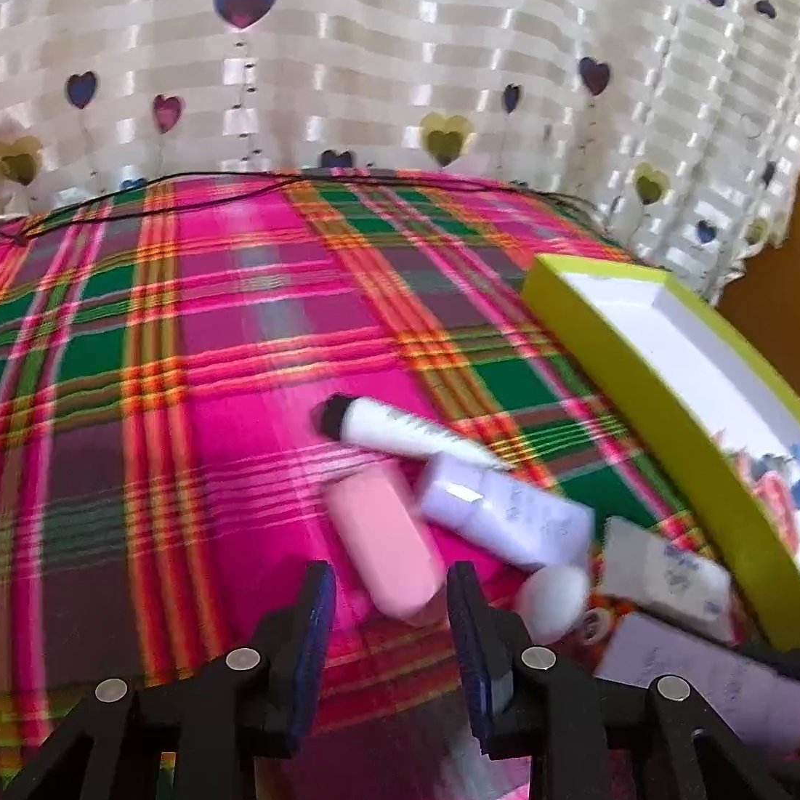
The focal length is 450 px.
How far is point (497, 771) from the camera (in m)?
0.102
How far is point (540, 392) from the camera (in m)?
0.212
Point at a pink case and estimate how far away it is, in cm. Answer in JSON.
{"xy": [396, 559], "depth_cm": 12.7}
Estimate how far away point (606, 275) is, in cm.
27.8
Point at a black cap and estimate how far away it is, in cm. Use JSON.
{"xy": [331, 415], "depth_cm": 16.1}
